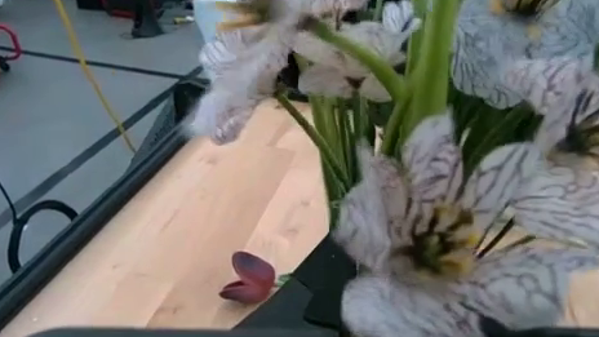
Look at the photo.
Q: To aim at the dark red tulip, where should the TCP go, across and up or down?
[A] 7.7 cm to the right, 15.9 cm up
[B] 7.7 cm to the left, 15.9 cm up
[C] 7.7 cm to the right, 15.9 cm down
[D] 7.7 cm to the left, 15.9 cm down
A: [D]
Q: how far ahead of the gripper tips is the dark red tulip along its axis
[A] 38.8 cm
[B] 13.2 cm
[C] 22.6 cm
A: [C]
